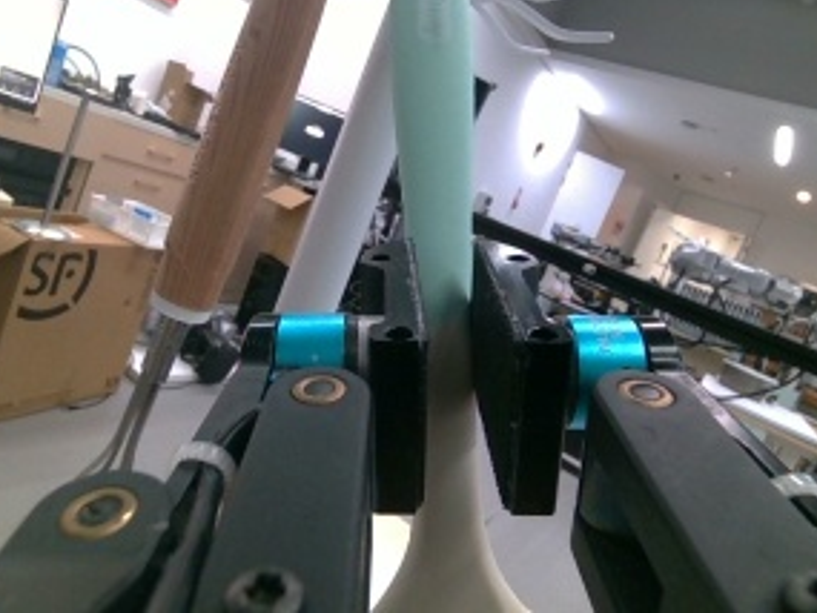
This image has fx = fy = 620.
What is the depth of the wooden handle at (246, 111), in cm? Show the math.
Physical span ≈ 1.9 cm
Edge pixels: (215, 101), (285, 125)
Span in the image = √((285 − 215)² + (125 − 101)²) = 74 px
Distance from the camera = focal length × physical span ÷ span in the image = 620 × 1.9 ÷ 74 = 15.9 cm
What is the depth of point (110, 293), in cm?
180.1
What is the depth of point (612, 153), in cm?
554.3
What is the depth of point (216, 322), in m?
2.551
